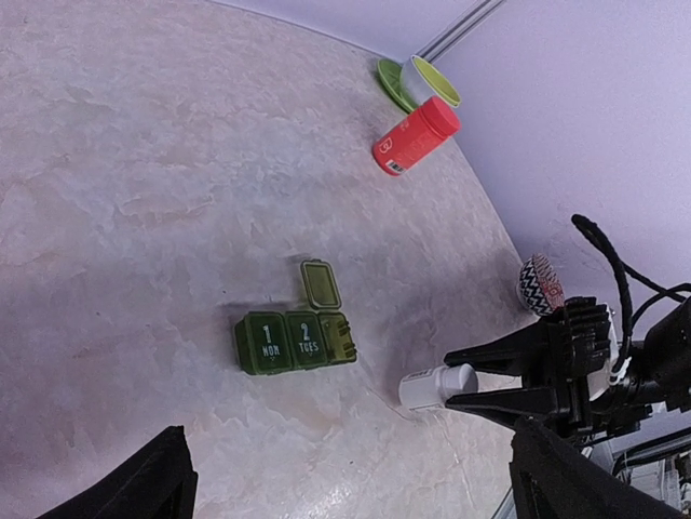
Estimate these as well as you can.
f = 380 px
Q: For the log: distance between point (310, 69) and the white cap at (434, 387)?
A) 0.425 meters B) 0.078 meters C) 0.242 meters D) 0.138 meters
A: A)
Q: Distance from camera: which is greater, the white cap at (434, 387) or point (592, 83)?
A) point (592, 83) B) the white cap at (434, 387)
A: A)
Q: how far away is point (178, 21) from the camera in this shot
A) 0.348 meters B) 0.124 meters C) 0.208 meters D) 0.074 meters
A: A)
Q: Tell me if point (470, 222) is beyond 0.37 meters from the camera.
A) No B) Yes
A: B)
